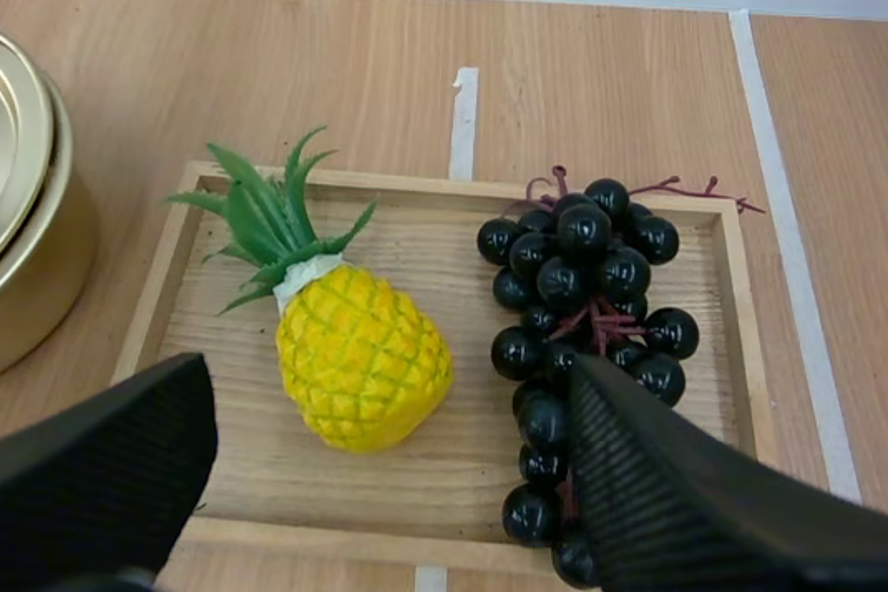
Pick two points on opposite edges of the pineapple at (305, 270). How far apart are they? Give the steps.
Physical size ≈ 11.5 cm
Edges: (256, 171), (392, 443)
Size in pixels = sqrt((392 - 256)^2 + (443 - 171)^2) = 304 px
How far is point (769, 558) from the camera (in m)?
0.054
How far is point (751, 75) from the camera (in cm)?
36.8
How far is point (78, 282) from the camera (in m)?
0.290
